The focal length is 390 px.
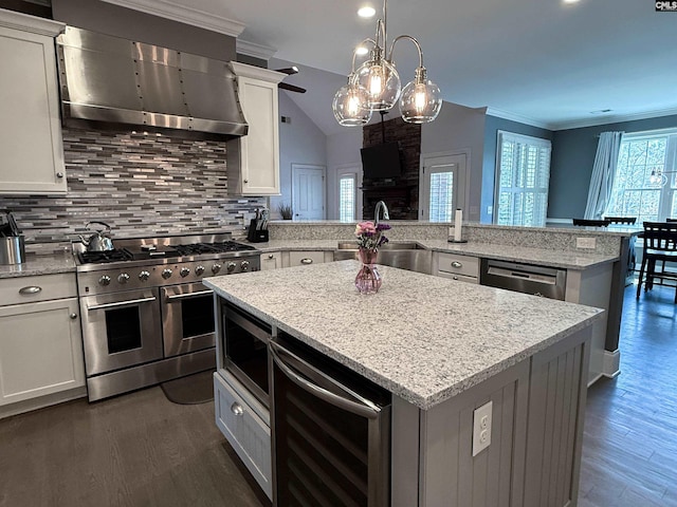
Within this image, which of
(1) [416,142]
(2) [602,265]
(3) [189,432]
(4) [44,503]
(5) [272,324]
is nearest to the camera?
(5) [272,324]

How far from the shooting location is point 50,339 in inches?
96.1

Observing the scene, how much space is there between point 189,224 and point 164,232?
24cm

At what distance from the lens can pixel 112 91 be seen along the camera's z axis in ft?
8.89

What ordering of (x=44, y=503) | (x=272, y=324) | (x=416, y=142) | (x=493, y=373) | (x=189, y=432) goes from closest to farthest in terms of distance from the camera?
(x=493, y=373) < (x=272, y=324) < (x=44, y=503) < (x=189, y=432) < (x=416, y=142)

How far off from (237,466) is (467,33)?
3.68 meters

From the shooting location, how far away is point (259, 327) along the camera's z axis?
5.27ft

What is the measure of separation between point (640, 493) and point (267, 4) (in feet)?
12.1

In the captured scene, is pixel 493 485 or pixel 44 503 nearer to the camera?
pixel 493 485

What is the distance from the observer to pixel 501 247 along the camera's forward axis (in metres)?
3.38

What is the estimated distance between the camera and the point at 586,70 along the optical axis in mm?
4219

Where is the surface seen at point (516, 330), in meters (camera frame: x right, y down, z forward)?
(0.58, 0.25, 1.25)

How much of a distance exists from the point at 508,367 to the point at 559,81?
16.0 ft

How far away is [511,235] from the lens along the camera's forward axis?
138 inches

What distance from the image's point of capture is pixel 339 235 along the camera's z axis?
13.3 feet

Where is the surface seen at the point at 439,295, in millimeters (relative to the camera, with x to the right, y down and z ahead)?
(455, 188, 1737)

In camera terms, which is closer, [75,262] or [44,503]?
[44,503]

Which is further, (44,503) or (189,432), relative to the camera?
(189,432)

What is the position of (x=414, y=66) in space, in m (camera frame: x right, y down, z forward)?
(0.81, -2.02, 4.14)

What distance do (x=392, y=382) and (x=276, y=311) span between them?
0.67m

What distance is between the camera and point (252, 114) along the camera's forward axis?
3.50 meters

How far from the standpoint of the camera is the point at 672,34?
326 cm

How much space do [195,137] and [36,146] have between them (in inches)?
47.6
